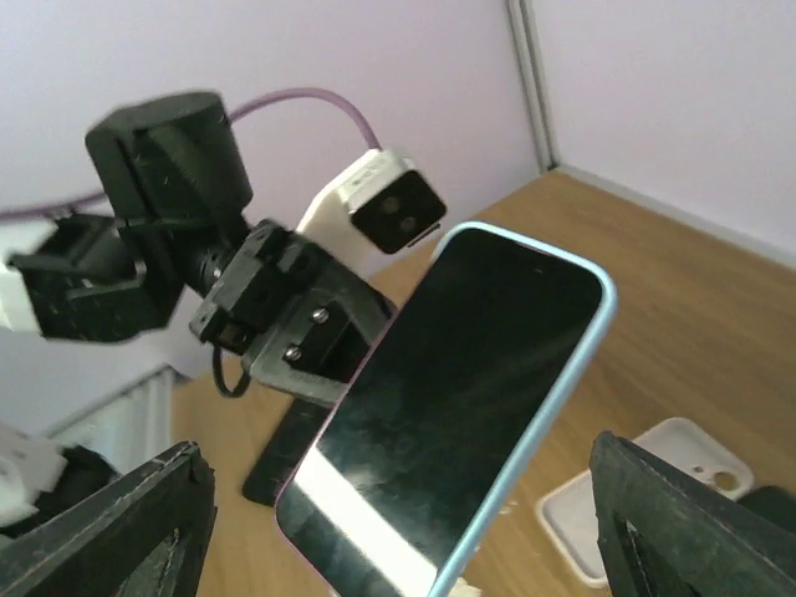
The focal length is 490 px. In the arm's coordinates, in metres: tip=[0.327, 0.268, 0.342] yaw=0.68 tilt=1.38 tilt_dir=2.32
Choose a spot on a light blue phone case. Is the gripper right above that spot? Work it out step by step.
Light blue phone case: at (576, 366)
Spot straight below the gripper: below the picture
Error right in the picture: about 0.044 m
Error up in the picture: about 0.059 m
Picture right, in the arm's axes = (cos(yaw), sin(yaw)) = (cos(0.68), sin(0.68)) = (0.778, 0.629)
Picture up, in the arm's axes = (-sin(yaw), cos(yaw)) = (-0.629, 0.778)
Move = error right * picture right + error up * picture up = 0.044 * (0.778, 0.629) + 0.059 * (-0.629, 0.778) = (-0.003, 0.074) m
New position = tip + move = (0.327, 0.268) + (-0.003, 0.074) = (0.324, 0.342) m
Distance to move = sqrt((-0.003)^2 + 0.074^2) = 0.074 m
Lined up (within 0.02 m)? 0.074 >= 0.02, so no
